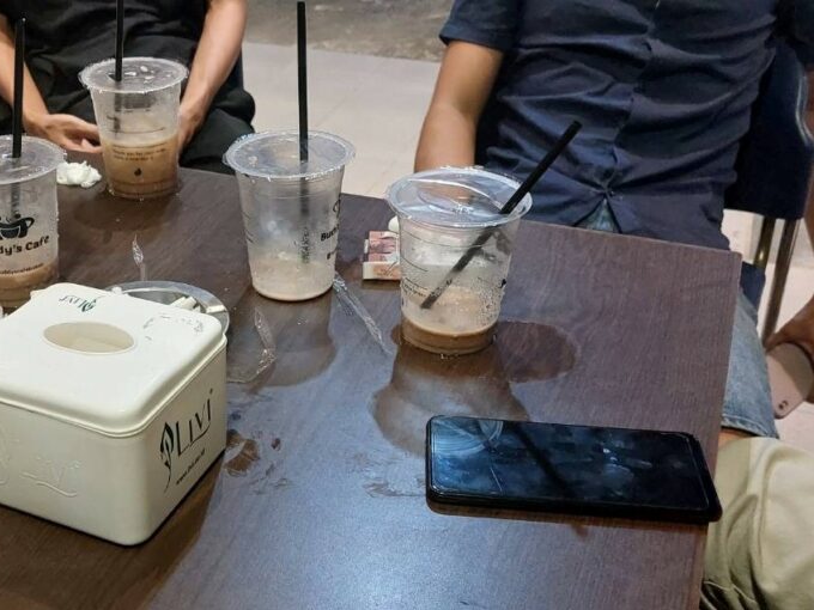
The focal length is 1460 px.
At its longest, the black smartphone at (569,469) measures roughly 16.1 cm.
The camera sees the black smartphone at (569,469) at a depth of 81.7 cm.
